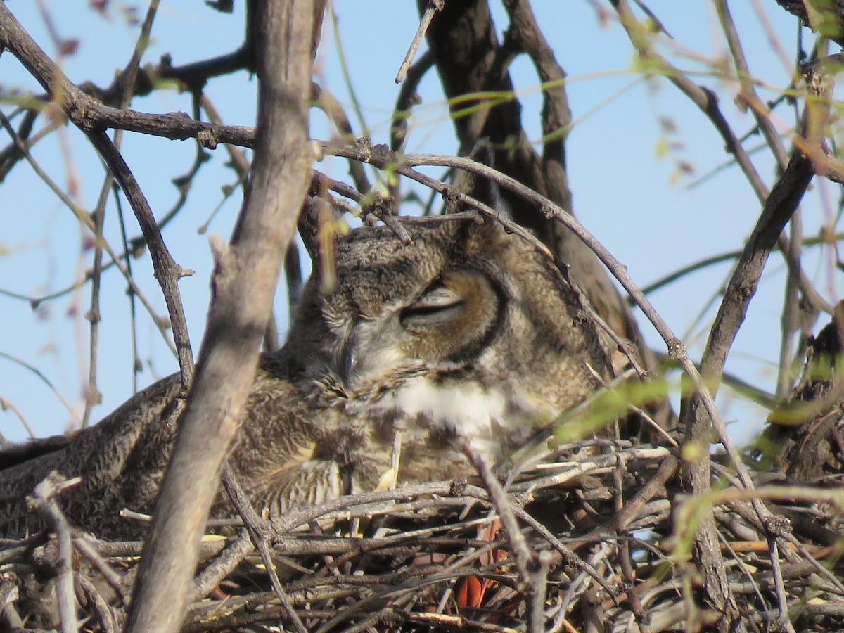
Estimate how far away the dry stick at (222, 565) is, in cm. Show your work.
Opposite edges: (250, 539), (191, 598)
True span ~ 3.5 cm
Apparent span = sqrt((250 - 191)**2 + (598 - 539)**2) = 83 px
Focal length ~ 16570 px
Depth = focal length * true span / apparent span = 16570 * 3.5 / 83 = 698.7 cm
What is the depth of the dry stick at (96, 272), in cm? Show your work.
Opposite edges: (104, 178), (88, 421)
True span ~ 10.5 cm
Apparent span = sqrt((104 - 88)**2 + (421 - 178)**2) = 244 px
Depth = focal length * true span / apparent span = 16570 * 10.5 / 244 = 713.1 cm
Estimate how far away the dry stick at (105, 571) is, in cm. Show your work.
Opposite edges: (73, 534), (129, 600)
True span ~ 3.6 cm
Apparent span = sqrt((129 - 73)**2 + (600 - 534)**2) = 87 px
Depth = focal length * true span / apparent span = 16570 * 3.6 / 87 = 685.7 cm
